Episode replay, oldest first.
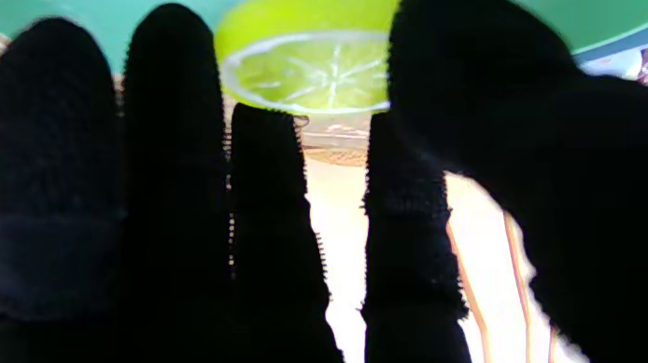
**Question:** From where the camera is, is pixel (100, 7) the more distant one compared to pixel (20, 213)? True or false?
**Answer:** True.

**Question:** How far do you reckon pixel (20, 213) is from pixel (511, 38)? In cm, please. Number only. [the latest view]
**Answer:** 7.2

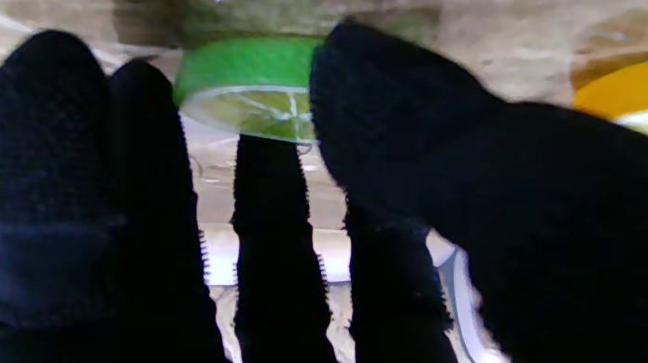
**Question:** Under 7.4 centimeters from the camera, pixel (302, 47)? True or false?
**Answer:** False.

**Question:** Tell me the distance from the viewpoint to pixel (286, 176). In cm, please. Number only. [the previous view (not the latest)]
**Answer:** 14.3

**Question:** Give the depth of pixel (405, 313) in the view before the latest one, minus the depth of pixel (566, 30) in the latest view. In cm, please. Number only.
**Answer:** 5.4

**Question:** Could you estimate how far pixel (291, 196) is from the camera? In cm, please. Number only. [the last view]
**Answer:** 14.9

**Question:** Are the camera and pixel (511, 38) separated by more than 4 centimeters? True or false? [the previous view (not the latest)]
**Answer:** True.

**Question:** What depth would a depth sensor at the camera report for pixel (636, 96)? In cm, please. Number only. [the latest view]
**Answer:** 8.9

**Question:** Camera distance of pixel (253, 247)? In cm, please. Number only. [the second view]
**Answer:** 14.1

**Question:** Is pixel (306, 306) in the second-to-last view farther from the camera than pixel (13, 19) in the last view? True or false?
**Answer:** True.

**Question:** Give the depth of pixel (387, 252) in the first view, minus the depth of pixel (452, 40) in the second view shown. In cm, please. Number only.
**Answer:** 5.7

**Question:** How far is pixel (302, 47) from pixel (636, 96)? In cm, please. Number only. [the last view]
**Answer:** 5.6

